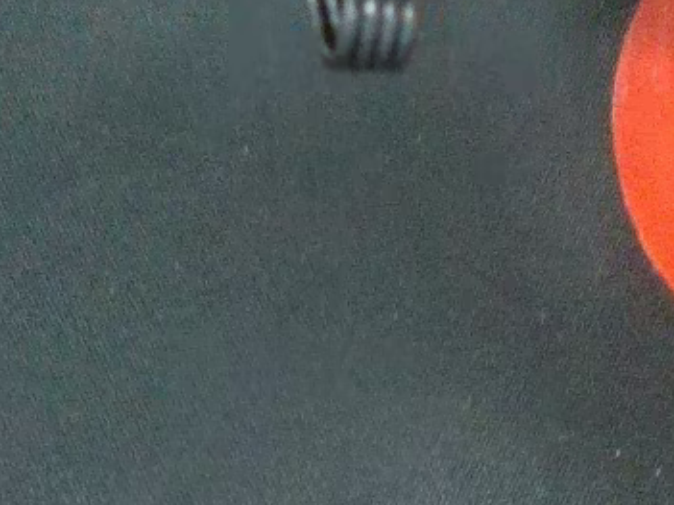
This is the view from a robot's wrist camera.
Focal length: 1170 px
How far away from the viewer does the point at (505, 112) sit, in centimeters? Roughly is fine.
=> 20
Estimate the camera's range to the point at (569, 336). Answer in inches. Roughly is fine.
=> 7
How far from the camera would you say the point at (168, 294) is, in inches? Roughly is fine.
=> 8
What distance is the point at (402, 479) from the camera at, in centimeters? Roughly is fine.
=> 18
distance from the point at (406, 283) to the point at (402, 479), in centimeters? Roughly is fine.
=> 3
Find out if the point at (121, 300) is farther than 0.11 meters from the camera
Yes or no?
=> Yes
